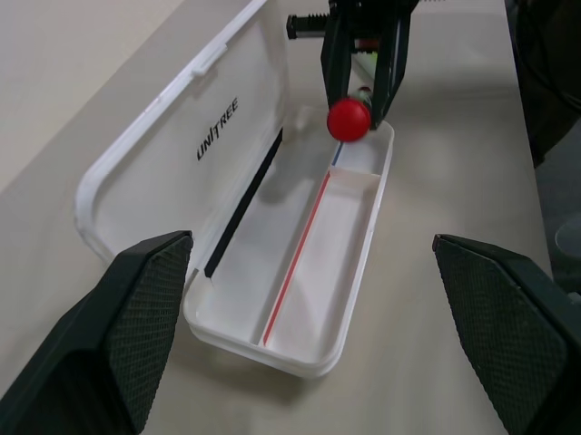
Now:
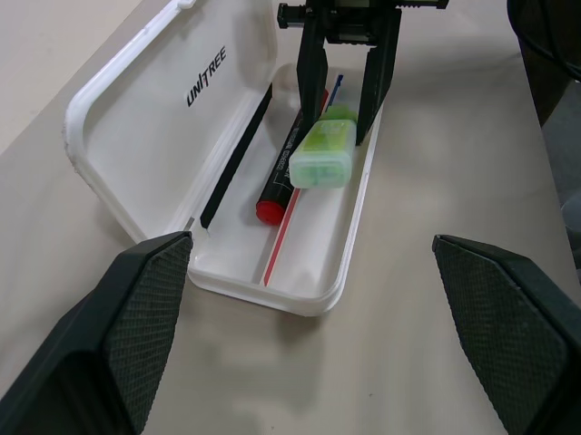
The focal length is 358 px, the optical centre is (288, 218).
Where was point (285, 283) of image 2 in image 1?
[284, 343]
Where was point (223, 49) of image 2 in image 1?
[235, 100]
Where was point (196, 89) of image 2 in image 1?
[206, 142]
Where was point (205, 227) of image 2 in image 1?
[209, 276]
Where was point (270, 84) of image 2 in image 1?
[281, 128]
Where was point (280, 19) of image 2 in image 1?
moved
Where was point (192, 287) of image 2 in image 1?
[191, 335]
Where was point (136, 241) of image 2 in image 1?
hidden
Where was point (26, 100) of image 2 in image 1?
[43, 129]
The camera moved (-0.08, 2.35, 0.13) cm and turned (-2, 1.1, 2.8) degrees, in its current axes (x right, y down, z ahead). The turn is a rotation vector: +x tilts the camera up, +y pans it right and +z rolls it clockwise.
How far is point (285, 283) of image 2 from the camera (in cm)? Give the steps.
In image 1: (284, 343)
Lens distortion: small
With the camera's turn undone = (284, 343) rotated by (2, -1.1, -2.8) degrees = (283, 329)
Disparity in y = 329 - 283 = 46 px
Pixels from centre = 329 - 218 = 111 px
Depth = (focal length * move down - pixels from centre * move ahead) / disparity = (358 * 2.35 - 111 * 0.13) / 46 = (841.3 - 14.43) / 46 = 826.87 / 46 = 18.0 cm
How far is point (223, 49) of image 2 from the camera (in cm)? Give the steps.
In image 1: (235, 100)
Lens distortion: small
With the camera's turn undone = (235, 100) rotated by (2, -1.1, -2.8) degrees = (221, 89)
Disparity in y = 89 - 49 = 40 px
Pixels from centre = 89 - 218 = -129 px
Depth = (focal length * move down - pixels from centre * move ahead) / disparity = (358 * 2.35 - (-129) * 0.13) / 40 = (841.3 - (-16.77)) / 40 = 858.07 / 40 = 21.5 cm
